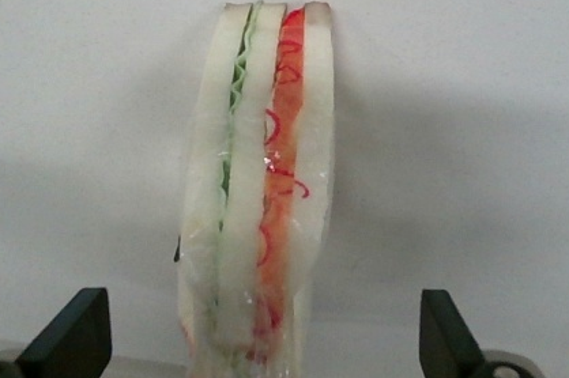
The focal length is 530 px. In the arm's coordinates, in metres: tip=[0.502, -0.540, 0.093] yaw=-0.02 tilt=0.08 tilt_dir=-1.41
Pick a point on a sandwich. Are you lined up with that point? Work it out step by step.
Sandwich: at (262, 203)
Spot straight below the gripper: (270, 287)
Gap right in the picture ≈ -0.002 m
Gap up in the picture ≈ 0.023 m
Picture right, in the arm's axes = (cos(yaw), sin(yaw)) = (cos(-0.02), sin(-0.02)) = (1.000, -0.020)
Picture up, in the arm's axes = (-sin(yaw), cos(yaw)) = (0.020, 1.000)
Move = gap right × picture right + gap up × picture up = -0.002 × (1.000, -0.020) + 0.023 × (0.020, 1.000) = (-0.002, 0.023) m
New position = tip + move = (0.502, -0.540) + (-0.002, 0.023) = (0.500, -0.517) m
Distance to move = √((-0.002)² + 0.023²) = 0.023 m
Lined up (within 0.02 m)? 0.023 ≥ 0.02, so no
